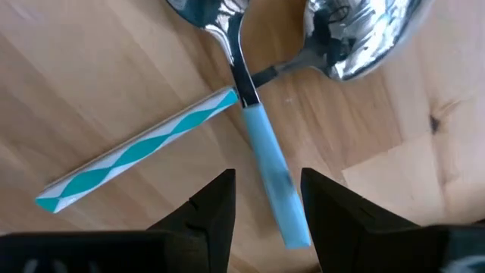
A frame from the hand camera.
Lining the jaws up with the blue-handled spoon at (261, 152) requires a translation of 0.2 inches to the left and 0.5 inches up.
